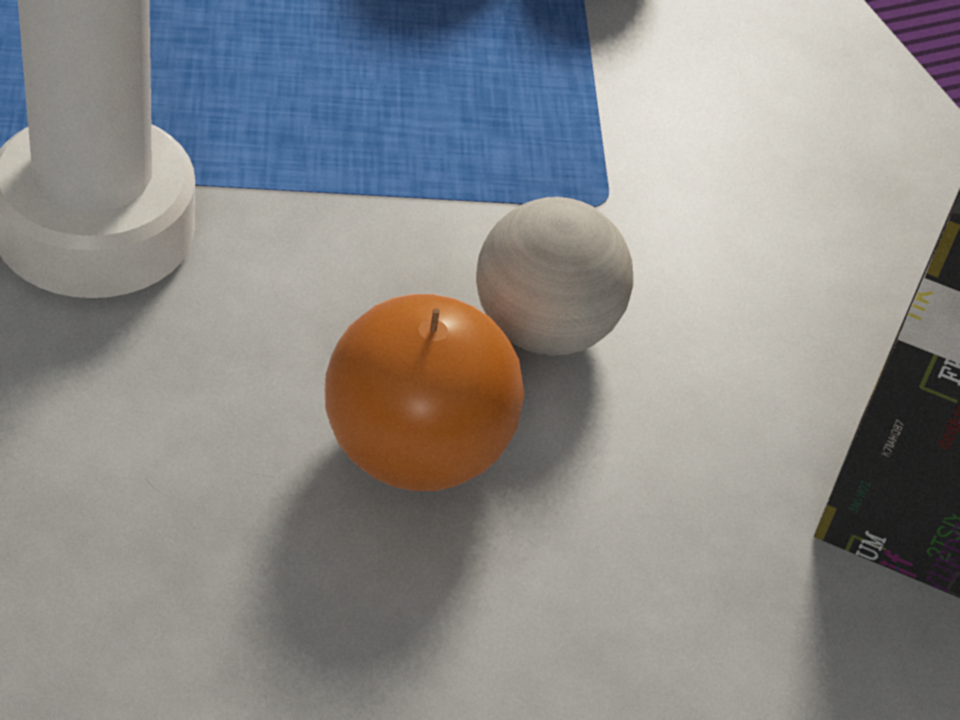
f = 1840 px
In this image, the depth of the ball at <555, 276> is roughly 70.4 cm.
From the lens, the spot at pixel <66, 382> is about 71.0 cm away.
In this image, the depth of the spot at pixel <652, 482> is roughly 71.2 cm.
